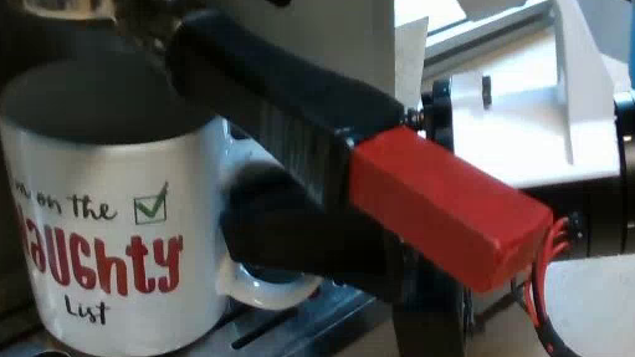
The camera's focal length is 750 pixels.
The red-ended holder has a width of 24 millimeters.
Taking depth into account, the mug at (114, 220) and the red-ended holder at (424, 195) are 136 millimeters apart.
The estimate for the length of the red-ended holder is 49 millimeters.
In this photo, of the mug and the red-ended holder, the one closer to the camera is the red-ended holder.
